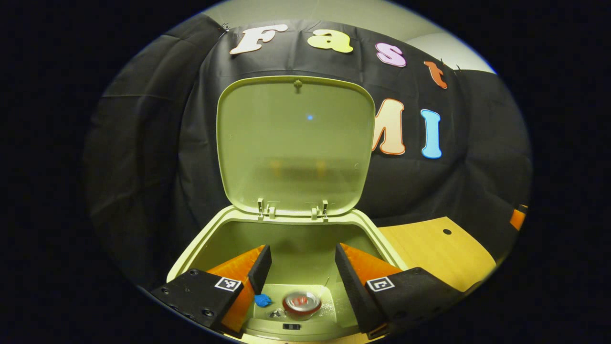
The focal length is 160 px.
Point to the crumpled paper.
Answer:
(262, 300)

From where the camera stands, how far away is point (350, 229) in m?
0.19

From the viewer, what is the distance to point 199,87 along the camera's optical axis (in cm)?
45.2

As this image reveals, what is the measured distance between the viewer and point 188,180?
21.27 inches

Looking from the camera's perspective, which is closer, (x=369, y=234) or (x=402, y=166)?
(x=369, y=234)

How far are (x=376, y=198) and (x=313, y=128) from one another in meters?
0.59

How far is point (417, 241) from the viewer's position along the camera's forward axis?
0.41 meters

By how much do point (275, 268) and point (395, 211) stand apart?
2.189ft

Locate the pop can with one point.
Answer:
(301, 304)

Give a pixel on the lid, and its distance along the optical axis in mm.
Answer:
(295, 143), 160 mm

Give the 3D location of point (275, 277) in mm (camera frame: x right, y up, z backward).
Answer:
(-64, -246, -241)

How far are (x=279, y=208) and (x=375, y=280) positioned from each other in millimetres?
153

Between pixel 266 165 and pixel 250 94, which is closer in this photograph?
pixel 250 94

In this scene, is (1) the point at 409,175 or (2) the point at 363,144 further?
(1) the point at 409,175

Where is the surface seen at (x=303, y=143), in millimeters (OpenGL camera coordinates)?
(-2, 38, -161)

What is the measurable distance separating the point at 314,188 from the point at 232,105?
146 millimetres

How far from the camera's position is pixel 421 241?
400mm

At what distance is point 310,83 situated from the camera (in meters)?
0.13

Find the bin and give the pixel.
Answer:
[200, 253]

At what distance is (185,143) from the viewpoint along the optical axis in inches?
19.54

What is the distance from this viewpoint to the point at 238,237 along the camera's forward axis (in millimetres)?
189
